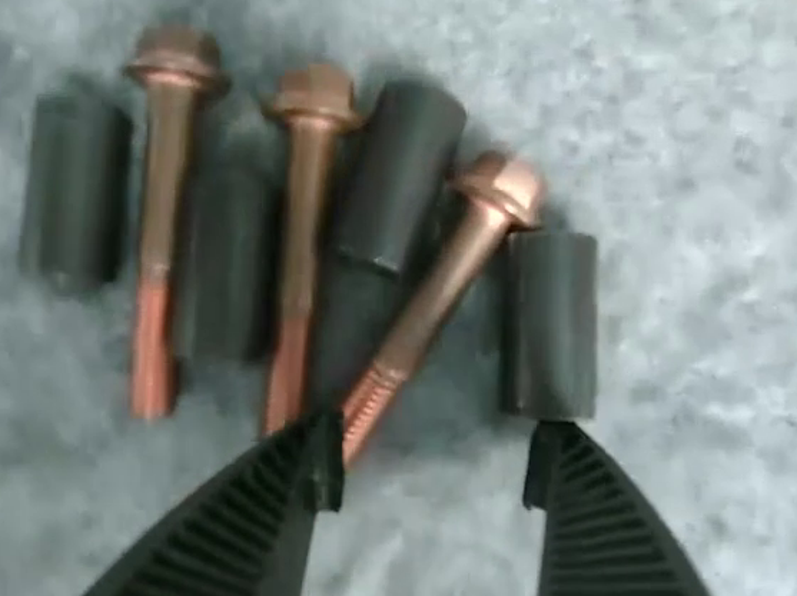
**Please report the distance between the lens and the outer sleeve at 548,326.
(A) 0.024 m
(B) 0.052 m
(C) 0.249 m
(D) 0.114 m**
(D) 0.114 m

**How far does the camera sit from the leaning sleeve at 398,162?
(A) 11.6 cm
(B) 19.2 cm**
(A) 11.6 cm

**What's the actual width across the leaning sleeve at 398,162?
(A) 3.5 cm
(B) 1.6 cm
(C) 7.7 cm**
(B) 1.6 cm

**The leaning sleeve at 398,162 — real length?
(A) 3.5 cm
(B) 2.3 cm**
(A) 3.5 cm

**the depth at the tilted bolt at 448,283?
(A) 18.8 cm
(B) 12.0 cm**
(B) 12.0 cm

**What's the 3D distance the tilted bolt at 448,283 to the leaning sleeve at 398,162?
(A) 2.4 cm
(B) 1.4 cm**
(A) 2.4 cm

